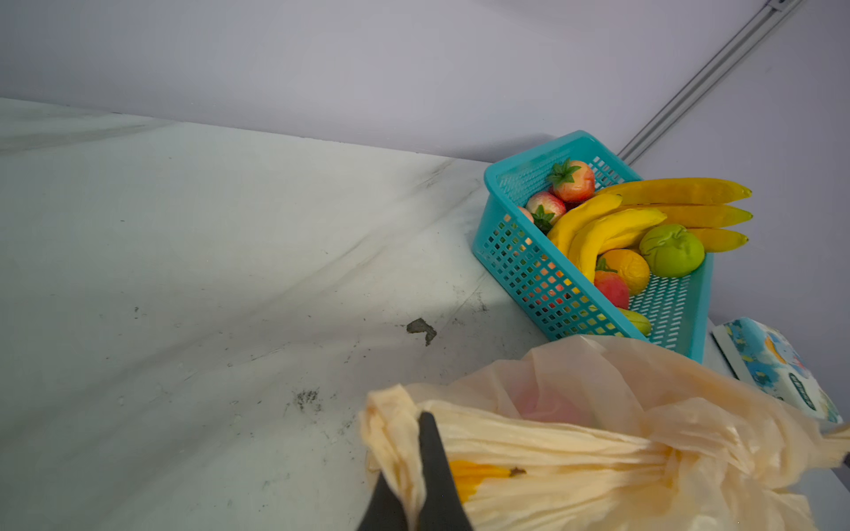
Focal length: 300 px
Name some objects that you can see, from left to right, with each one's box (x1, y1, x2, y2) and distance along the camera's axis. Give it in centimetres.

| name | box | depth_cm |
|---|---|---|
| teal plastic basket | [473, 131, 713, 363] | 31.7 |
| red fruit | [525, 191, 566, 234] | 44.8 |
| yellow banana | [547, 194, 622, 256] | 41.6 |
| red fruit | [549, 159, 595, 202] | 44.3 |
| yellow banana | [568, 208, 666, 282] | 38.7 |
| red fruit | [594, 271, 630, 310] | 39.0 |
| orange fruit | [597, 249, 651, 296] | 41.5 |
| yellow banana | [598, 178, 752, 205] | 40.6 |
| yellow banana | [598, 230, 646, 254] | 43.6 |
| yellow banana | [619, 204, 753, 228] | 41.3 |
| green fruit | [620, 308, 653, 337] | 33.2 |
| green fruit | [639, 224, 705, 278] | 39.4 |
| yellow banana | [688, 228, 749, 253] | 39.9 |

